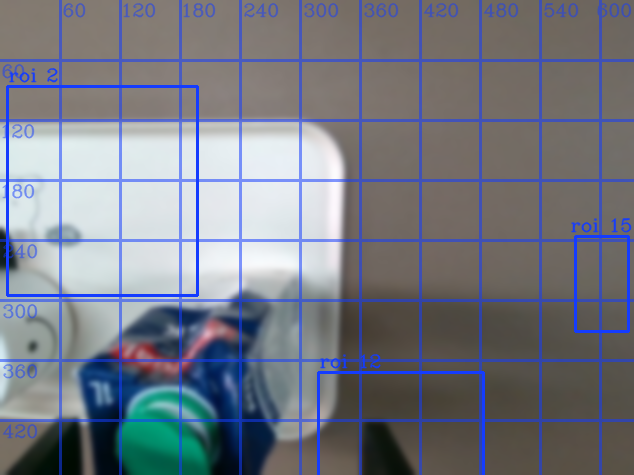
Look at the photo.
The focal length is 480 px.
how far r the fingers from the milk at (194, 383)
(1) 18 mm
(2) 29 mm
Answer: (2)
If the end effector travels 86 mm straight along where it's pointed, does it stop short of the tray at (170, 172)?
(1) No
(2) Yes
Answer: (2)
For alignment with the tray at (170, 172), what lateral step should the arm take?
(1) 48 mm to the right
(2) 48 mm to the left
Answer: (2)
